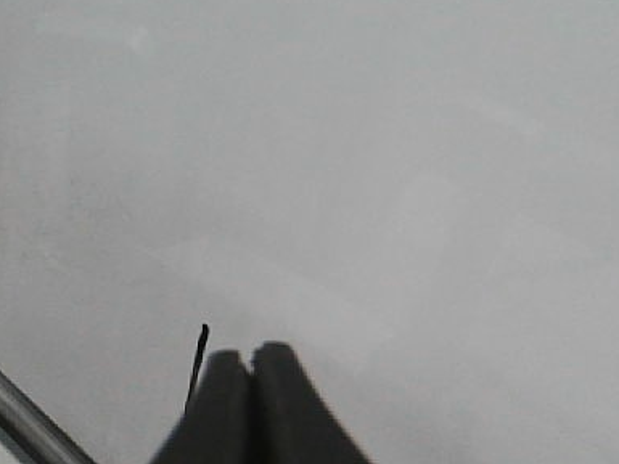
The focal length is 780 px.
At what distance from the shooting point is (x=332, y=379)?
28.3 centimetres

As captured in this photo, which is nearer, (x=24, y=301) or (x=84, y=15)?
(x=84, y=15)

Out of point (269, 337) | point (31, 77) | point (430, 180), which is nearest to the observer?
point (430, 180)

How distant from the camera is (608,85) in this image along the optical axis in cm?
20.8

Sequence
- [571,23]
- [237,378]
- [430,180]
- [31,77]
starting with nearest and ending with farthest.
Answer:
[237,378] → [571,23] → [430,180] → [31,77]

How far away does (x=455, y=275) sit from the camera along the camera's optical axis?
246mm

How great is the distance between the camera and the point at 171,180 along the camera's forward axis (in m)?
0.310

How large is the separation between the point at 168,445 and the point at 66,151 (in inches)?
11.14

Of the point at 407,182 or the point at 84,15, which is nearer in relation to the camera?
the point at 407,182

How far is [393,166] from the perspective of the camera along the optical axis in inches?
9.86

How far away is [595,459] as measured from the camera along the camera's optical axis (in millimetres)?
233

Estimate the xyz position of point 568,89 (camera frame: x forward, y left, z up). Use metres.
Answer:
(0.214, -0.069, 0.038)

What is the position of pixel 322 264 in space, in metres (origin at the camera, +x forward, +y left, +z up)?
(0.275, -0.004, -0.011)

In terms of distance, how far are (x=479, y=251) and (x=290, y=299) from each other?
0.253ft

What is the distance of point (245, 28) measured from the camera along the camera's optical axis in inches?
10.73

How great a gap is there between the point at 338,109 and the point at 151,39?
0.090 m

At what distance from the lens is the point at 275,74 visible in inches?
10.61

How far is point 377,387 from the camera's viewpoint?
0.273 m

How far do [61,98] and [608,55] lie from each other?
23.0 centimetres

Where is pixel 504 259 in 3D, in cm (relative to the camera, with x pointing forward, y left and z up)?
(23.6, -5.7, -0.8)

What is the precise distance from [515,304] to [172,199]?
0.141 meters

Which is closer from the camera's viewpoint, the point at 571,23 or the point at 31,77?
the point at 571,23

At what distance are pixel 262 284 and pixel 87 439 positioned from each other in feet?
0.484
